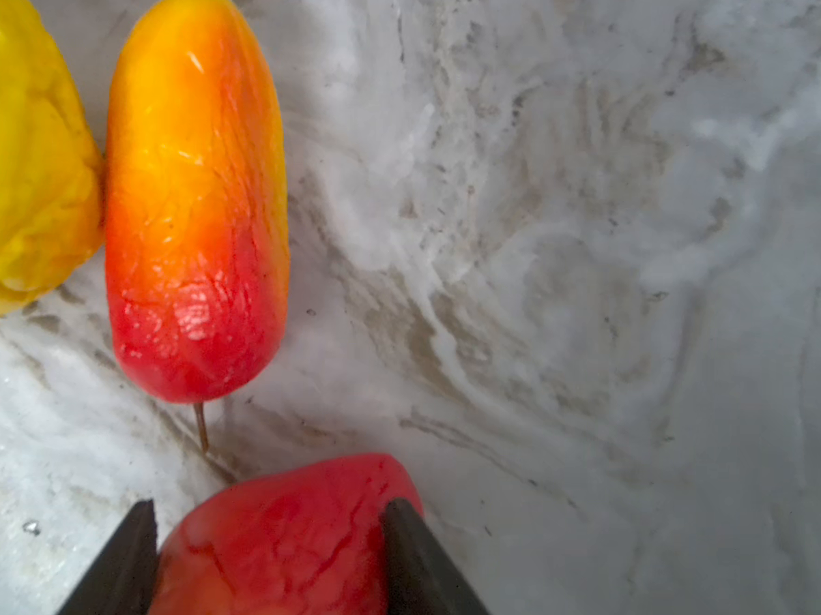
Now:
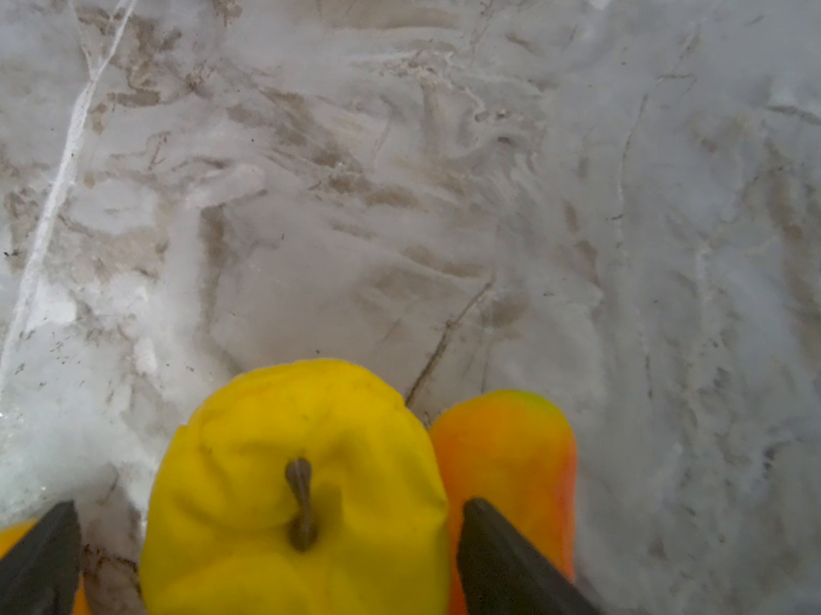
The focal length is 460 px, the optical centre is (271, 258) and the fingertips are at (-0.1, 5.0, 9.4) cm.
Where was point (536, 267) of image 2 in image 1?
out of view
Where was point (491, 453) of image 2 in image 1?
[152, 58]
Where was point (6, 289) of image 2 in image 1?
out of view
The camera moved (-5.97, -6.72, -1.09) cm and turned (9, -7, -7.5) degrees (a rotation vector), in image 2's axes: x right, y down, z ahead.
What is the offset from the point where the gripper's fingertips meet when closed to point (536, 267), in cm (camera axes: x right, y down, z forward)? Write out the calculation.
In image 1: out of view, so can't triangulate
Depth by eye ~ 15.5 cm
Right of the camera = (x - centre x) * depth / focal length = (536 - 271) * 15.5 / 460 = 8.9 cm
Down from the camera = (y - centre y) * depth / focal length = (267 - 258) * 15.5 / 460 = 0.3 cm
Offset = (right, down, depth) - fingertips = (8.9, 0.3, 15.5) - (-0.1, 5.0, 9.4) = (9.0, -4.7, 6.1) cm
Would closing now pinch that exact spot? no
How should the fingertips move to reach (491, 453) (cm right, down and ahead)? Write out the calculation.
In image 1: (152, 58)
Lens distortion: small
Without the rotation = (152, 58) rotated by (-9, 7, 7.5) degrees = (235, 133)
Shift in y = 133 - 453 = -320 px
Pixels from centre = 133 - 258 = -125 px
Depth = (focal length * move down - pixels from centre * move ahead) / shift = (460 * (-6.72) - (-125) * (-1.09)) / (-320) = (-3091.2 - 136.25) / (-320) = -3227.45 / (-320) = 10.1 cm
Right of the camera ~ 4.8 cm
Down from the camera ~ 4.0 cm
Offset = (right, down, depth) - fingertips = (4.8, 4.0, 10.1) - (-0.1, 5.0, 9.4) = (4.9, -1.0, 0.7) cm
Would closing now pinch that exact spot? maybe
